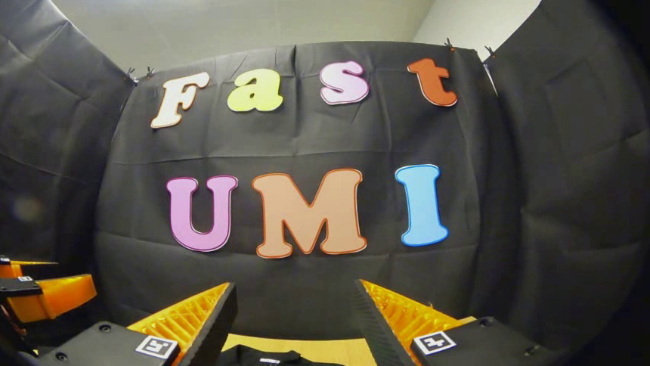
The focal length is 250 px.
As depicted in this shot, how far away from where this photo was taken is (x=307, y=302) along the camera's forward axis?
0.710 metres

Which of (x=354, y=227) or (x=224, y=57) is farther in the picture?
(x=224, y=57)

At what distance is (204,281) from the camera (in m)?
0.726

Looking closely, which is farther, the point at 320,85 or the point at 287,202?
the point at 320,85

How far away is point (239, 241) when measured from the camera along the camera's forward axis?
763mm

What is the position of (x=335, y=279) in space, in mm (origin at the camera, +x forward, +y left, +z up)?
(730, -43, -340)

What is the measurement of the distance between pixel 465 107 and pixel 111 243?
1.645 meters

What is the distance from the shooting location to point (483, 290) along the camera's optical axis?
0.695 m

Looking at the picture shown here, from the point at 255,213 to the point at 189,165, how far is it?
34.2 centimetres

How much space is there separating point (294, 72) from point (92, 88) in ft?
3.046

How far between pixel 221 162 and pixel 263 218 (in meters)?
0.279

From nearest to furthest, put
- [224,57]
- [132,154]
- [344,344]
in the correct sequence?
[344,344]
[132,154]
[224,57]

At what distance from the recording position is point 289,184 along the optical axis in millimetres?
807

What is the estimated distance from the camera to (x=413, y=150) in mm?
833

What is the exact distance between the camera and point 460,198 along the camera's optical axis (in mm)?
782

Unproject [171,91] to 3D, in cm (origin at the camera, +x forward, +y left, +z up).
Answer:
(94.7, 70.4, 51.5)

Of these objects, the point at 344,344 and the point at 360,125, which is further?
the point at 360,125

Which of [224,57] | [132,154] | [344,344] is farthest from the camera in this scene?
[224,57]

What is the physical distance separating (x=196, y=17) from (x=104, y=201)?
1715 millimetres

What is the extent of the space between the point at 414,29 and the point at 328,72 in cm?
147.2

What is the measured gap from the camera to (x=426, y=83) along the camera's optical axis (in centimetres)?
91.3

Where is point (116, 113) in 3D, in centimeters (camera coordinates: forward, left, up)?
(86.4, 100.6, 42.1)

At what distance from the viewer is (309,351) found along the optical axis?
594 millimetres
